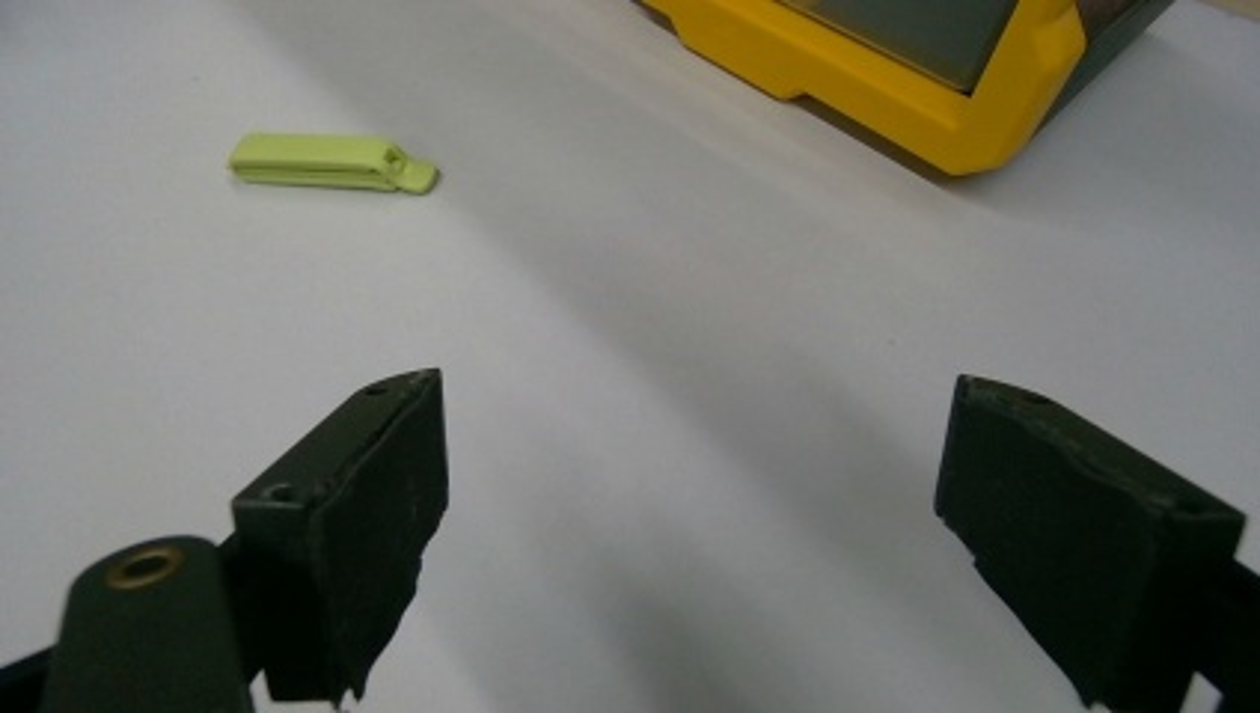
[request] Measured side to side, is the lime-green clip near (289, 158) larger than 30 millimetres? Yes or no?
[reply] no
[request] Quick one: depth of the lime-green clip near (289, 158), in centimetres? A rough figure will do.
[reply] around 20 centimetres
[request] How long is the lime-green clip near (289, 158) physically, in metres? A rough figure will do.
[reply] around 0.06 metres
